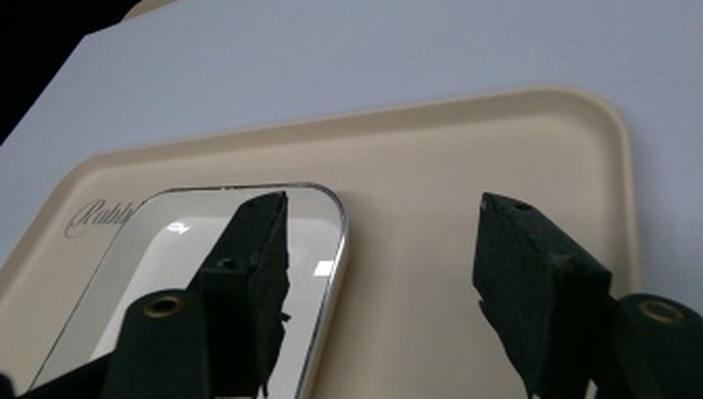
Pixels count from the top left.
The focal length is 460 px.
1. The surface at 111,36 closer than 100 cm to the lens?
yep
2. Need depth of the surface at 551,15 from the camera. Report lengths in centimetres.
22.9 cm
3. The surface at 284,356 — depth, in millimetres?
187 mm
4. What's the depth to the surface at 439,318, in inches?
6.5 in
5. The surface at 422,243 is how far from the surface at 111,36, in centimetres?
51.7 cm
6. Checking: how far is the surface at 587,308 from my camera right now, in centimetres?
7.0 cm
